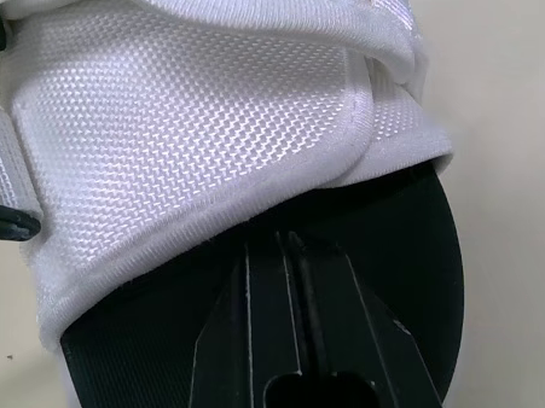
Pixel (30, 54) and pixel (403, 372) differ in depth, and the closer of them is pixel (403, 372).
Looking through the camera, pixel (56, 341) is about 9 cm away.
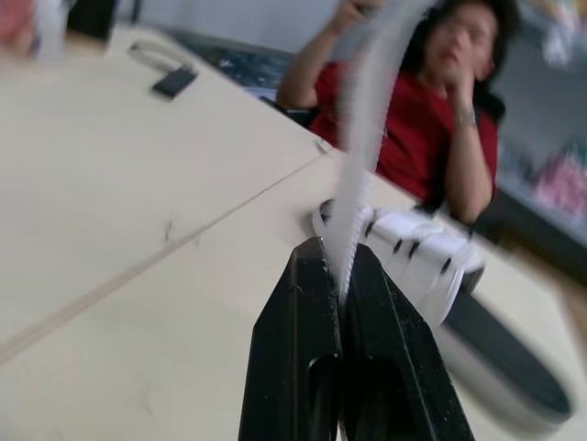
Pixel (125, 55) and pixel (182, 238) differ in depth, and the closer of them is pixel (182, 238).
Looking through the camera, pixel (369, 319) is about 6 cm away.
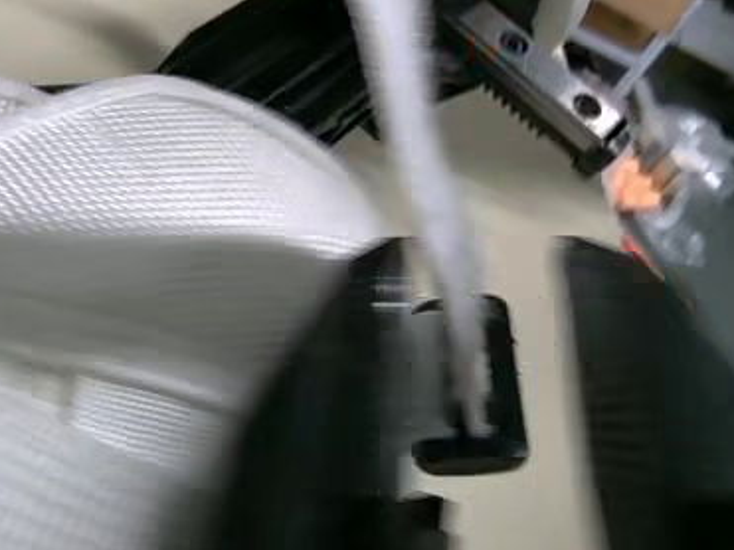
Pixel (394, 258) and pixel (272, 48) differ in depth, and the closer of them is pixel (394, 258).
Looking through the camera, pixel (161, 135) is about 10 cm away.
